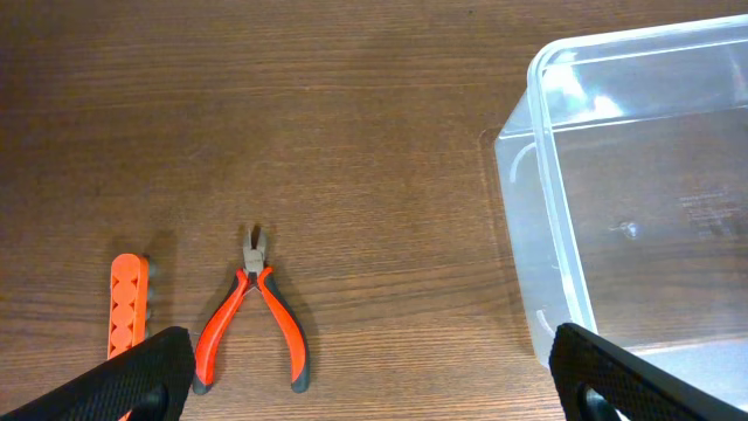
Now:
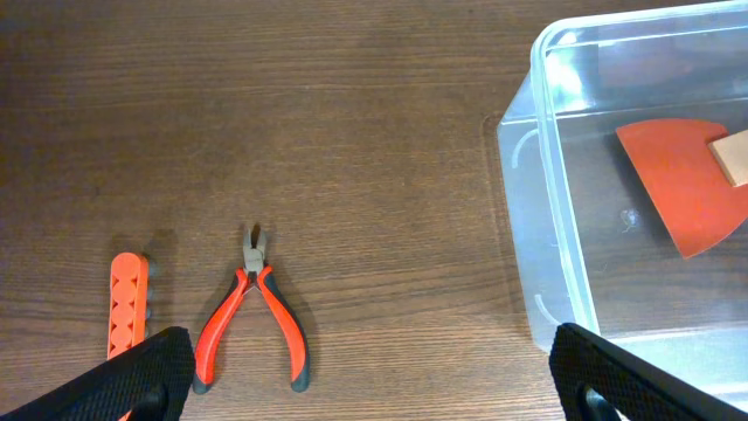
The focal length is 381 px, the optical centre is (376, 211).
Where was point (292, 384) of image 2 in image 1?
[293, 385]
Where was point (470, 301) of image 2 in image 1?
[470, 302]
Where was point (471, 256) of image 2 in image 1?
[471, 257]
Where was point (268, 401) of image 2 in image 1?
[268, 402]
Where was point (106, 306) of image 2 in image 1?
[107, 307]
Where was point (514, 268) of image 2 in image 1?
[513, 269]
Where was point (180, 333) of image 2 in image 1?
on the gripper
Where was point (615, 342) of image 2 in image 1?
[614, 342]
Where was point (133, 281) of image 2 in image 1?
[134, 282]
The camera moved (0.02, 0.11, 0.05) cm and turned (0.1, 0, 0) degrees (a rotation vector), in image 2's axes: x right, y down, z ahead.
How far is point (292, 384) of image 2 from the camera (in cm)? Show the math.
In image 1: (293, 385)
Lens distortion: small
With the camera's turn undone = (293, 385) rotated by (-0.1, 0, 0) degrees = (293, 386)
Disparity in y = 386 - 384 = 2 px, too small to triangulate
Depth ~ 24.4 cm
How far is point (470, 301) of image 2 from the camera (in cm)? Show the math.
In image 1: (470, 302)
Lens distortion: small
With the camera's turn undone = (470, 302) rotated by (-0.1, 0, 0) degrees = (470, 303)
Disparity in y = 303 - 301 = 2 px, too small to triangulate
Depth ~ 25.8 cm
